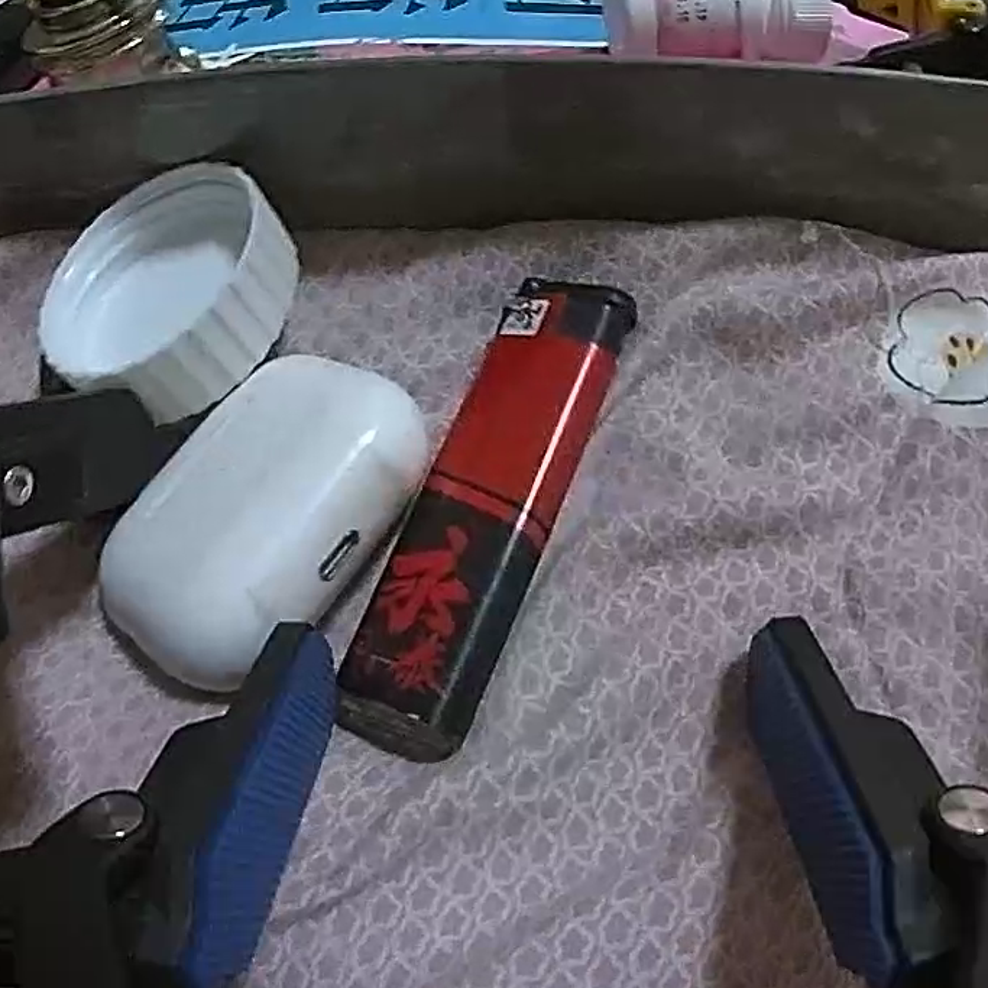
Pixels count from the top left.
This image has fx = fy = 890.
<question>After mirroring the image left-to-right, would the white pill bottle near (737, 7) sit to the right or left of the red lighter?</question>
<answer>left</answer>
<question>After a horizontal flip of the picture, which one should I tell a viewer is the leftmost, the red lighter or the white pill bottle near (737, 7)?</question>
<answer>the white pill bottle</answer>
